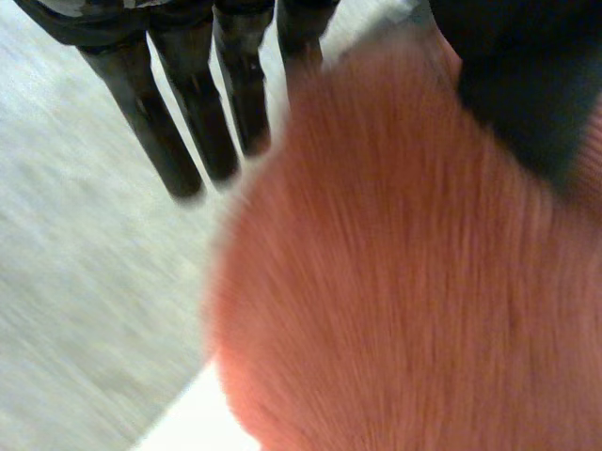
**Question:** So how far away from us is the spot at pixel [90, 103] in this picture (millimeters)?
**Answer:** about 690 mm

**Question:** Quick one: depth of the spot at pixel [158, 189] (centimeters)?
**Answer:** about 71.9 cm

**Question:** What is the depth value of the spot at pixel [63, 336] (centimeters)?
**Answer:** about 57.0 cm

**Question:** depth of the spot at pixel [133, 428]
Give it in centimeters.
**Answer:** about 58.9 cm

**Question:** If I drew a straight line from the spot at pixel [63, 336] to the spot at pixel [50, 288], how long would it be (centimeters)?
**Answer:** about 7.8 cm

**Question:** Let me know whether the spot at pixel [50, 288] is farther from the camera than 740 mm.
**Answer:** nope

